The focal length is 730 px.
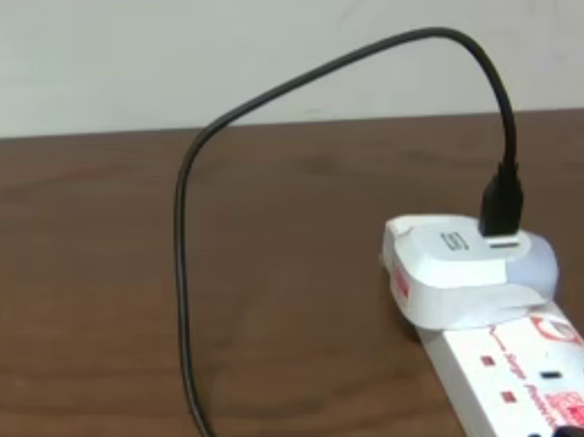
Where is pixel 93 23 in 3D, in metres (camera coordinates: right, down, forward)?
(-0.157, -0.155, 0.566)

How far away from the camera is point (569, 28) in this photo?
64.0cm

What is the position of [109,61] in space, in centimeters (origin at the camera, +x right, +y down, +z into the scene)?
(-14.9, -12.8, 58.3)

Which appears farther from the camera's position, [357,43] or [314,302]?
[357,43]

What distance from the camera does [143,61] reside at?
588 mm

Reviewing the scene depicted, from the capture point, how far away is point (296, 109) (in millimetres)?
632

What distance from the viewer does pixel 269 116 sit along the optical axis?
2.069ft

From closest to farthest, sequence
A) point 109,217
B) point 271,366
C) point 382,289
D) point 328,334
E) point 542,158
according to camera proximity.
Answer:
point 271,366 < point 328,334 < point 382,289 < point 109,217 < point 542,158

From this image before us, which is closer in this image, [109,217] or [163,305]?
[163,305]

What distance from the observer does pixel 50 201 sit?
507 millimetres

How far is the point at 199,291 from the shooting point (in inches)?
16.50

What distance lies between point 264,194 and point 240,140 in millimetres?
97

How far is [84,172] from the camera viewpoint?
1.798ft

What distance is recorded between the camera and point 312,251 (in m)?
0.459

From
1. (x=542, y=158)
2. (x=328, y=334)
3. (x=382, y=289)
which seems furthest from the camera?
(x=542, y=158)

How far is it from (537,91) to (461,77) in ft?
0.224

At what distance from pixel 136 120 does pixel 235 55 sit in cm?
9.9

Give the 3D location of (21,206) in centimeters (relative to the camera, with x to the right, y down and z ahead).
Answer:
(-19.3, -0.9, 49.9)

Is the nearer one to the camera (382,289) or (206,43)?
(382,289)

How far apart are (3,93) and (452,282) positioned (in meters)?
0.407

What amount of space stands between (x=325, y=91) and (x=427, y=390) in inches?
13.10

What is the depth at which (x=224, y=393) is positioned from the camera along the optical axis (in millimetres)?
347

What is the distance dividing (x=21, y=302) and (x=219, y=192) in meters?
0.173
